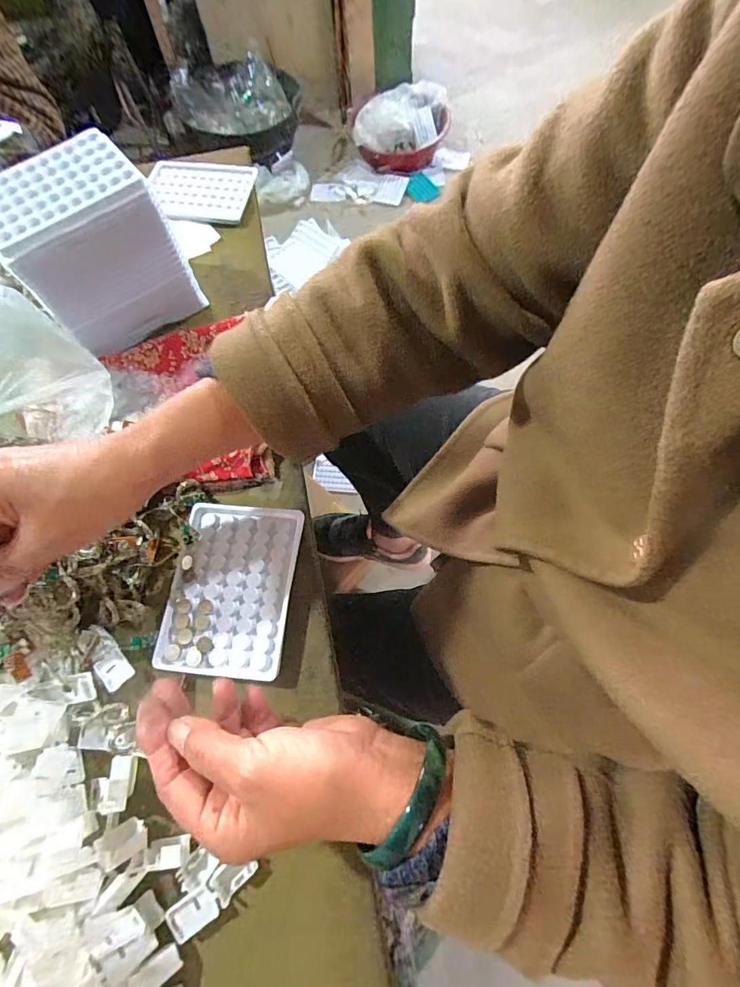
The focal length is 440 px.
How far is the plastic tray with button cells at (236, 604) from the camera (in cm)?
34.5
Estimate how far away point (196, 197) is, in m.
0.522
